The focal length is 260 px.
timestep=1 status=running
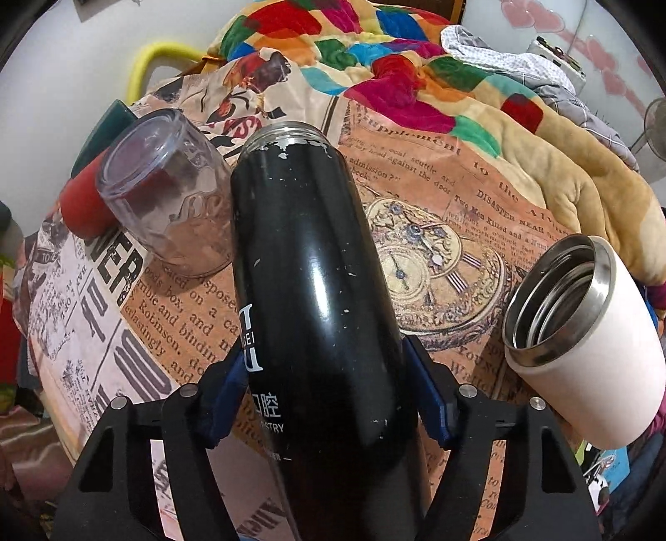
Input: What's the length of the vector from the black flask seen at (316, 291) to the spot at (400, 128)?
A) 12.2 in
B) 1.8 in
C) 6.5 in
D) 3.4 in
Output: A)
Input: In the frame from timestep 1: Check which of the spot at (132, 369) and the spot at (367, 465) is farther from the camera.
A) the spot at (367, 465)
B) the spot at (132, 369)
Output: B)
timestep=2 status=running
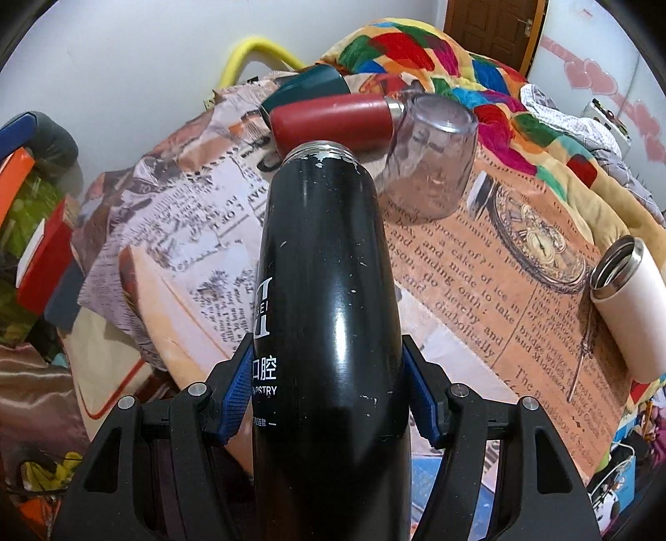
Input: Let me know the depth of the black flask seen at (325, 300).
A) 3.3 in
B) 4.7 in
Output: A)
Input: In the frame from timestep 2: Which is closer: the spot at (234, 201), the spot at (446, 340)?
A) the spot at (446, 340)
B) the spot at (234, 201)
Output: A)
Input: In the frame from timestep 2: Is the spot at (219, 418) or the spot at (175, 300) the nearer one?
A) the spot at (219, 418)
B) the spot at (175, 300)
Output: A)
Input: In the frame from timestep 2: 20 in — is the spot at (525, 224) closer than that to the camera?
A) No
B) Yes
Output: B)
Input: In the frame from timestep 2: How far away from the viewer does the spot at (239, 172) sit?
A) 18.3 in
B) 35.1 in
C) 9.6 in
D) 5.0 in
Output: C)
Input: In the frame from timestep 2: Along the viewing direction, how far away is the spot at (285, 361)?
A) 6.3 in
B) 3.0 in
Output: B)
